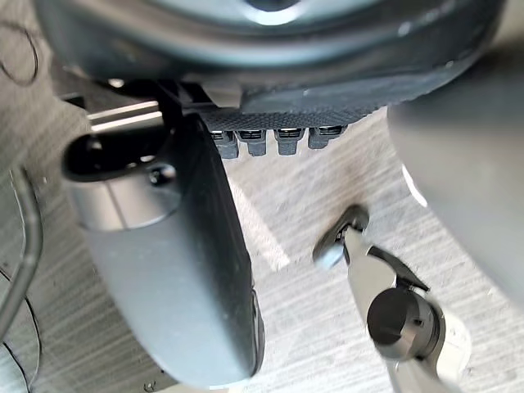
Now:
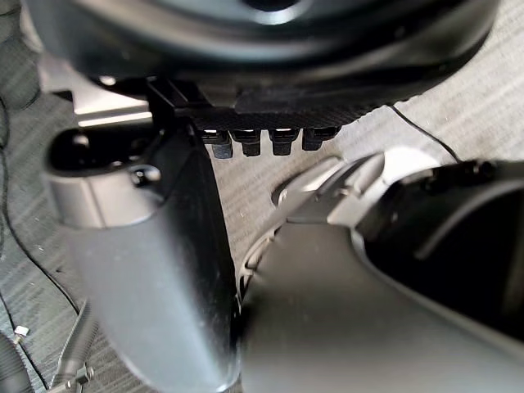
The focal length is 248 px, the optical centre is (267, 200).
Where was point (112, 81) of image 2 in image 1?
moved
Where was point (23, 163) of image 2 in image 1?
out of view
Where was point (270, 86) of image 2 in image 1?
on the gripper
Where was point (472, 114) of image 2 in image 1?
[355, 135]
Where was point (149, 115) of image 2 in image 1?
moved
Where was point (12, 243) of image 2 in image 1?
out of view
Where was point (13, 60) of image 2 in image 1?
out of view
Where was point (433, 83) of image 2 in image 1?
on the gripper
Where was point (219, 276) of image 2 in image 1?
on the gripper
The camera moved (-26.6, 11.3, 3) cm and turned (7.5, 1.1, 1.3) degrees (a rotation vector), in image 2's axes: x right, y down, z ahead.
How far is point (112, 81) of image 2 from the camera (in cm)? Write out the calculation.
Match in image 1: it moved, so can't triangulate
Depth ~ 5.0 cm
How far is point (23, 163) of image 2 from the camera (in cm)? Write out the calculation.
Match in image 1: out of view, so can't triangulate
Depth ~ 70.6 cm
